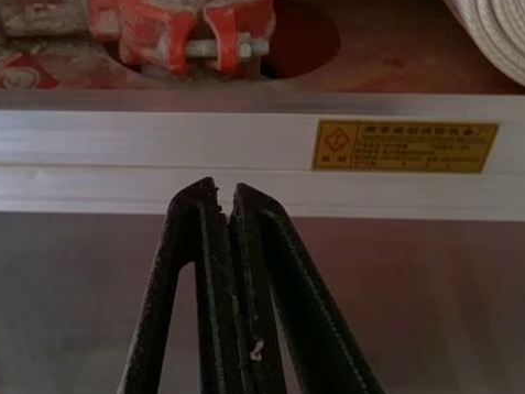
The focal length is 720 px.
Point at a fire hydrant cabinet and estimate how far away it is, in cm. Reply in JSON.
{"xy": [140, 146], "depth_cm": 38.1}
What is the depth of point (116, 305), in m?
0.487
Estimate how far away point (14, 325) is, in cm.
51.2
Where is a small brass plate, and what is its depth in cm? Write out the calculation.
Position in the image: (404, 146)
Opposite edges: (314, 144), (492, 148)
Span in pixels = √((492 − 314)² + (148 − 144)²) = 178 px
True span ≈ 9.0 cm
Distance from the camera = focal length × true span / span in pixels = 720 × 9.0 / 178 = 36.4 cm
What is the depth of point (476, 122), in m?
0.352
